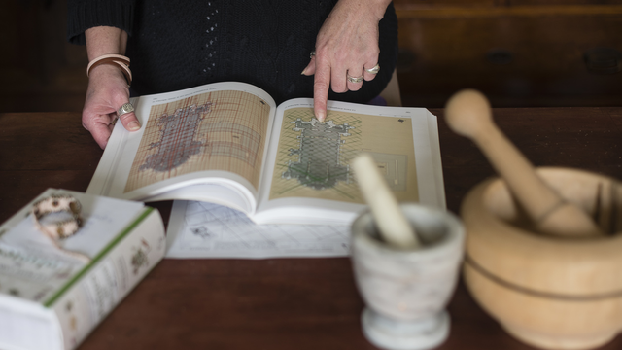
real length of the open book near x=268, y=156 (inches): 16.1
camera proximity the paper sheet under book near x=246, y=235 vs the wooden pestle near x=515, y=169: wooden pestle
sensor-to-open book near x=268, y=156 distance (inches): 38.3
